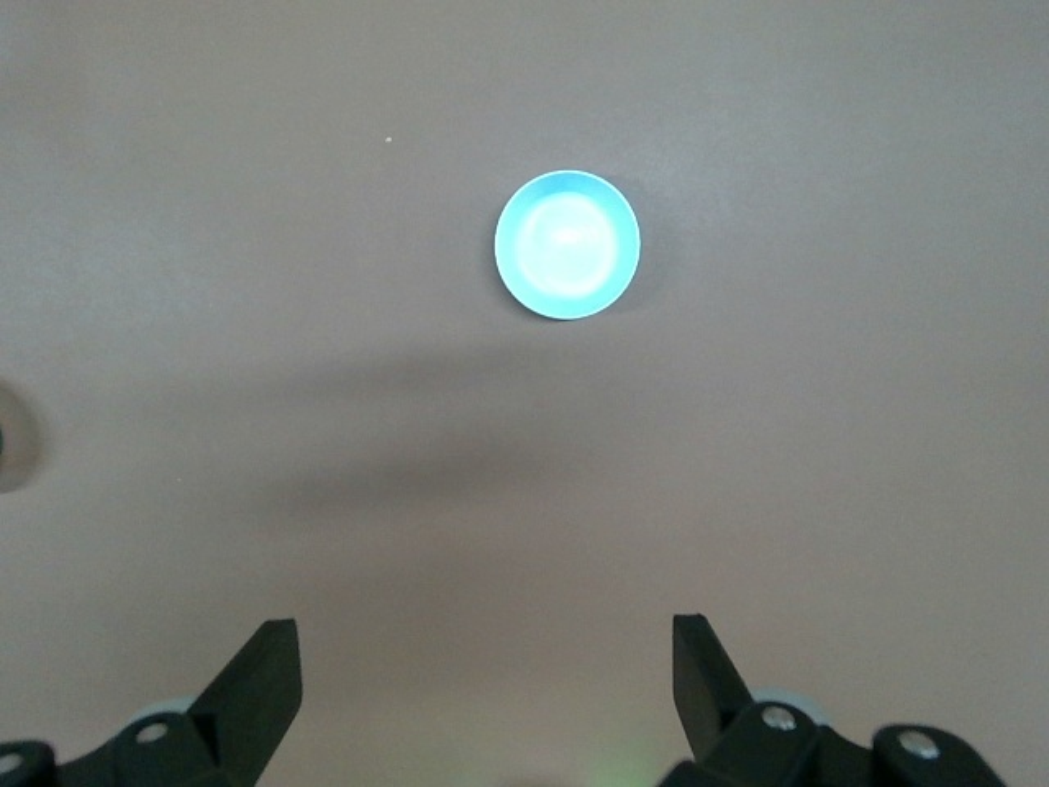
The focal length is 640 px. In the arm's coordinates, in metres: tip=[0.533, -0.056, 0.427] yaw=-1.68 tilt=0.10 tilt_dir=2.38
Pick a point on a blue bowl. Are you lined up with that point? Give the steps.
Blue bowl: pixel (566, 230)
Going straight down, the gripper lands at: (539, 369)
Offset right in the picture ~ 0.025 m
Offset up in the picture ~ 0.126 m
Picture right, in the arm's axes = (cos(yaw), sin(yaw)) = (cos(-1.68), sin(-1.68)) = (-0.109, -0.994)
Picture up, in the arm's axes = (-sin(yaw), cos(yaw)) = (0.994, -0.109)
Move = offset right * picture right + offset up * picture up = 0.025 * (-0.109, -0.994) + 0.126 * (0.994, -0.109) = (0.123, -0.039) m
Target = tip + move = (0.533, -0.056) + (0.123, -0.039) = (0.656, -0.095) m
Length of the move = sqrt(0.123**2 + (-0.039)**2) = 0.129 m
Lined up (within 0.02 m)? 0.129 >= 0.02, so no
